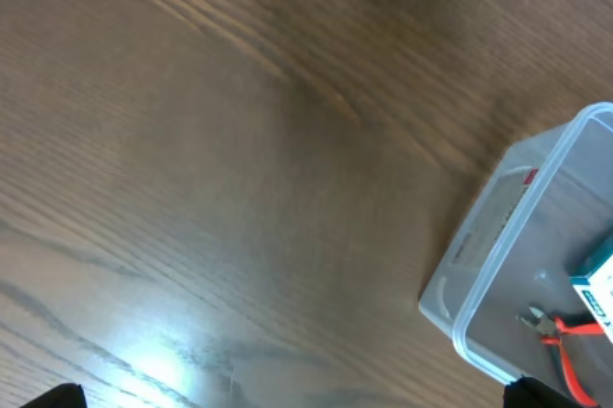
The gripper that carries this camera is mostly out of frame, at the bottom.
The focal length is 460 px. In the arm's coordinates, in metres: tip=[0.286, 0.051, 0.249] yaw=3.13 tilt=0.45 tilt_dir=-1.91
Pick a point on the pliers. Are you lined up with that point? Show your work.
Pliers: at (552, 329)
Where the gripper would land: (257, 273)
Error right in the image ≈ 0.251 m
Error up in the image ≈ -0.048 m
Image right, in the arm's axes = (cos(yaw), sin(yaw)) = (cos(3.13), sin(3.13)) = (-1.000, 0.012)
Image up, in the arm's axes = (-sin(yaw), cos(yaw)) = (-0.012, -1.000)
Move = error right × image right + error up × image up = 0.251 × (-1.000, 0.012) + (-0.048) × (-0.012, -1.000) = (-0.250, 0.051) m
New position = tip + move = (0.286, 0.051) + (-0.250, 0.051) = (0.036, 0.102) m
Distance to move = √((-0.250)² + 0.051²) = 0.255 m
Lined up (within 0.02 m)? 0.255 ≥ 0.02, so no
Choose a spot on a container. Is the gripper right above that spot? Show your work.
Container: at (592, 176)
Where the gripper would land: (257, 273)
Error right in the image ≈ 0.279 m
Error up in the image ≈ 0.082 m
Image right, in the arm's axes = (cos(yaw), sin(yaw)) = (cos(3.13), sin(3.13)) = (-1.000, 0.012)
Image up, in the arm's axes = (-sin(yaw), cos(yaw)) = (-0.012, -1.000)
Move = error right × image right + error up × image up = 0.279 × (-1.000, 0.012) + 0.082 × (-0.012, -1.000) = (-0.280, -0.079) m
New position = tip + move = (0.286, 0.051) + (-0.280, -0.079) = (0.006, -0.028) m
Distance to move = √((-0.280)² + (-0.079)²) = 0.291 m
Lined up (within 0.02 m)? 0.291 ≥ 0.02, so no
